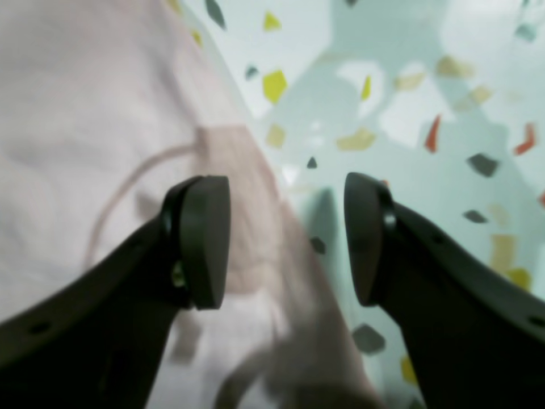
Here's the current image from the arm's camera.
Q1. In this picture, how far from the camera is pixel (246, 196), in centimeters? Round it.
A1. 14 cm

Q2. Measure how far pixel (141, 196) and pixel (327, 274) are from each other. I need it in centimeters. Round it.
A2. 9 cm

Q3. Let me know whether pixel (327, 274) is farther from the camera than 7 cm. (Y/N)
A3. Y

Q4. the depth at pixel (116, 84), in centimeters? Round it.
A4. 14 cm

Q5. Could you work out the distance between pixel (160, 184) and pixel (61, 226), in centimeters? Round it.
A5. 5 cm

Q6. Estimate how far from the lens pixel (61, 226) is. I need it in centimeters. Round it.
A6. 15 cm

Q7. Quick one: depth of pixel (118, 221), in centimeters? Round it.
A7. 15 cm

